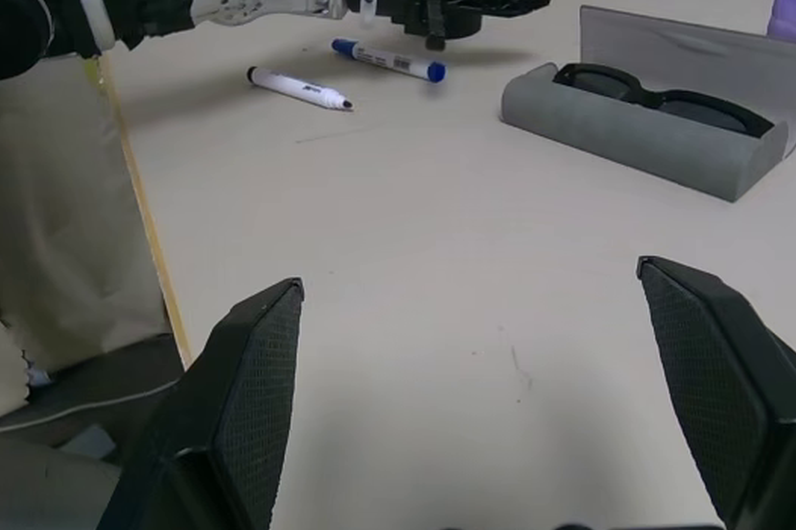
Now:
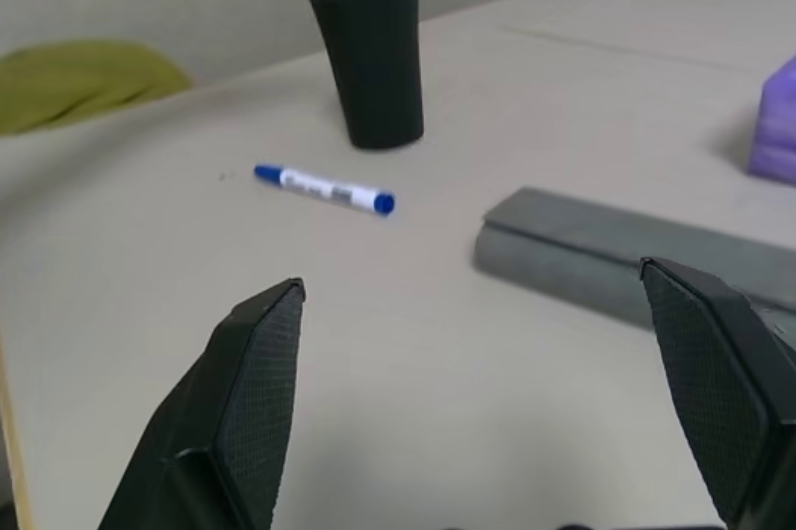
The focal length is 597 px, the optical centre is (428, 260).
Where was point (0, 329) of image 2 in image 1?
[128, 132]
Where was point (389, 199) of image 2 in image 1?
[441, 67]
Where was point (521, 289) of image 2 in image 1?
[534, 135]
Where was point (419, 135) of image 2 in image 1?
[476, 31]
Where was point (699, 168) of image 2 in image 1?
hidden
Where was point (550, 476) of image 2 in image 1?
[524, 239]
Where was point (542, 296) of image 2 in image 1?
[550, 140]
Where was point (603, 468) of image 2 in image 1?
[564, 238]
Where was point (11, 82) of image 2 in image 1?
out of view
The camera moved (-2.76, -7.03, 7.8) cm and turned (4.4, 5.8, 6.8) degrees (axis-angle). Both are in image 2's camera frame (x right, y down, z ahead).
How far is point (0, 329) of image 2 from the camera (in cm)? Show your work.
Match in image 1: (128, 132)
Lens distortion: small
Without the rotation = (128, 132) rotated by (-4.4, -5.8, -6.8) degrees = (41, 215)
Shift in y = 215 − 329 = -114 px
Pixels from centre = 215 − 260 = -45 px
Depth = (focal length × move down − pixels from centre × move ahead) ÷ shift = (597 × (-7.03) − (-45) × 7.8) ÷ (-114) = (-4196.91 − (-351)) ÷ (-114) = -3845.91 ÷ (-114) = 33.7 cm
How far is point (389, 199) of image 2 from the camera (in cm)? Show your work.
Match in image 1: (441, 67)
Lens distortion: small
Without the rotation = (441, 67) rotated by (-4.4, -5.8, -6.8) degrees = (361, 119)
Shift in y = 119 − 199 = -80 px
Pixels from centre = 119 − 260 = -141 px
Depth = (focal length × move down − pixels from centre × move ahead) ÷ shift = (597 × (-7.03) − (-141) × 7.8) ÷ (-80) = (-4196.91 − (-1099.8)) ÷ (-80) = -3097.11 ÷ (-80) = 38.7 cm
